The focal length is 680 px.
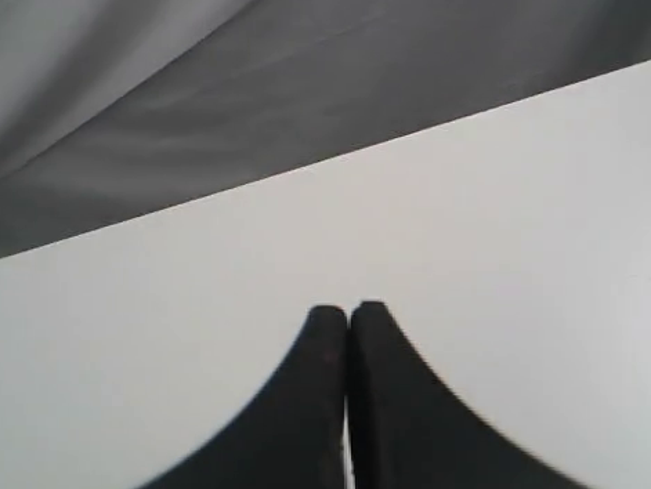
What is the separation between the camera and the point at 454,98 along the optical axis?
126.5cm

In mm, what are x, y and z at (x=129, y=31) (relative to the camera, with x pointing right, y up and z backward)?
(-287, 313, -990)

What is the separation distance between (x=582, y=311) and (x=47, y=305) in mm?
382

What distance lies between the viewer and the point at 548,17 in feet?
3.979

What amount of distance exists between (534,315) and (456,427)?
15.31 inches

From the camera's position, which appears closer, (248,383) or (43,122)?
(248,383)

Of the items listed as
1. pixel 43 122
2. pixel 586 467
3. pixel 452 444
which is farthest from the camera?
pixel 43 122

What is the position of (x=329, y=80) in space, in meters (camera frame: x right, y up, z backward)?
(0.007, 0.284, -1.162)

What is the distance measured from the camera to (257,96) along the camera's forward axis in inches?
44.63

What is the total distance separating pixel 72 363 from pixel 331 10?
2.554 ft

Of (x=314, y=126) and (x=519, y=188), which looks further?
(x=314, y=126)

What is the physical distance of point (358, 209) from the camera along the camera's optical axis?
55.2 centimetres

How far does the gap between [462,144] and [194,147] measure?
0.655 metres

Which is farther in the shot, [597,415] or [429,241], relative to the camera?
[429,241]

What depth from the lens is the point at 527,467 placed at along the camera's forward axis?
6.8 centimetres

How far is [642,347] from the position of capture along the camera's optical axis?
41.5cm

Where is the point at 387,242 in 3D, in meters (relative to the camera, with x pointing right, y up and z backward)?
(0.047, 0.002, -0.517)

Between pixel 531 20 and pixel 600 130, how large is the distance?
2.346ft

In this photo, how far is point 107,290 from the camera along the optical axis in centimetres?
52.4

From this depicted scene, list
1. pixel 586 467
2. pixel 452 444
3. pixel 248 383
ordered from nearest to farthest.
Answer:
pixel 452 444 → pixel 586 467 → pixel 248 383

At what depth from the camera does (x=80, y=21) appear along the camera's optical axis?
3.046ft

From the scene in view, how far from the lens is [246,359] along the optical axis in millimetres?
457

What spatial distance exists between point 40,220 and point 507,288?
0.862 meters
